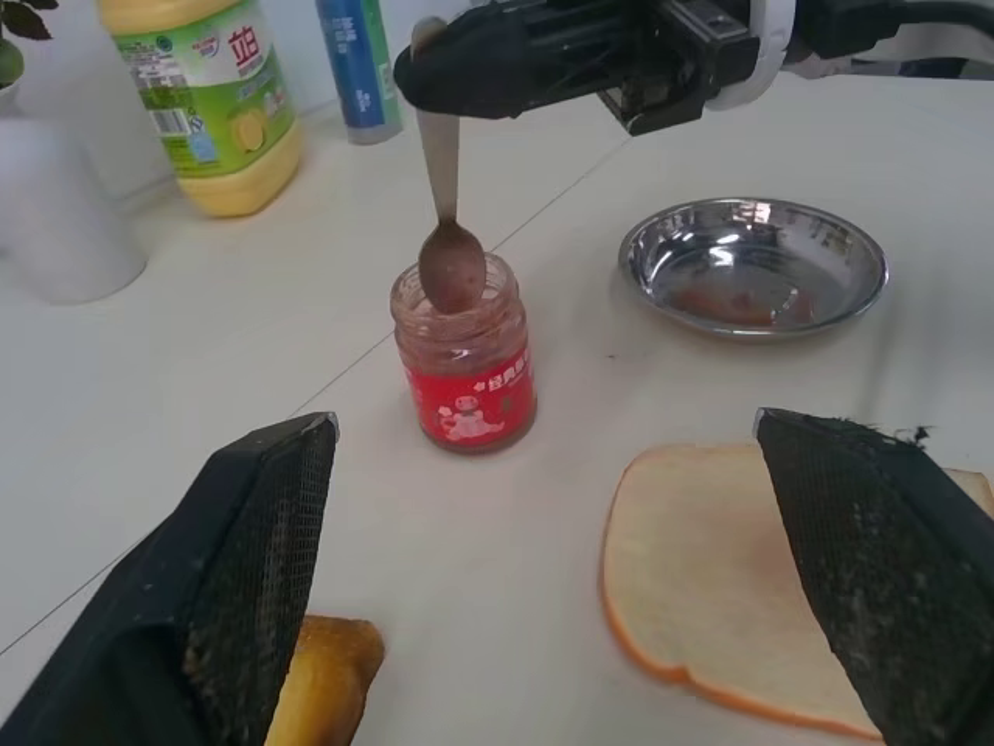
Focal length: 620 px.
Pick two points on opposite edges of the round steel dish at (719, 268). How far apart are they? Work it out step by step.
Real size ≈ 13.4 cm
Opposite edges: (625, 268), (886, 268)
Size in pixels = 886 - 625 = 261 px
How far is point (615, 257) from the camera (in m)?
0.39
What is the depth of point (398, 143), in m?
0.60
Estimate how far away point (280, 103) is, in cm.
52.6
